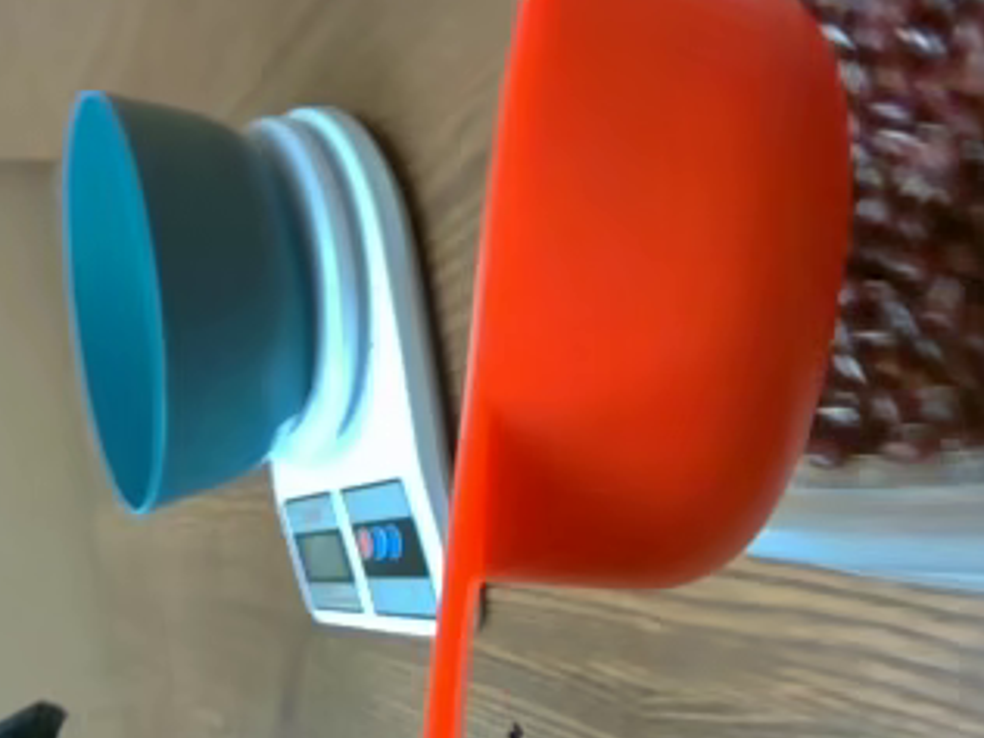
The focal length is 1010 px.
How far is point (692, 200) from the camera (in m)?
0.09
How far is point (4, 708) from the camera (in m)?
1.10
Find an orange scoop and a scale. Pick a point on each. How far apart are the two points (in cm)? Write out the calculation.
Orange scoop: pixel (664, 228), depth ≈ 9.0 cm
Scale: pixel (359, 468), depth ≈ 40.3 cm
Gap across the image ≈ 6.2 cm
Depth gap = 40.3 - 9.0 = 31.3 cm
Total distance = √(gap across the image² + depth gap²) = √(6.2² + 31.3²) = 31.9 cm
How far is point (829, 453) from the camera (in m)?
0.17
